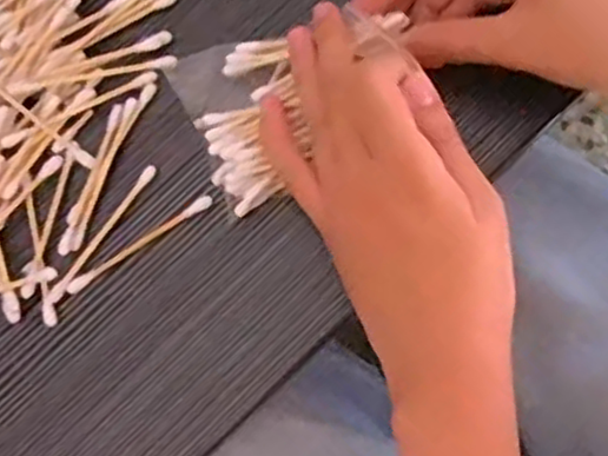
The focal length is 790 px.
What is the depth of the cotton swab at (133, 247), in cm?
33.4
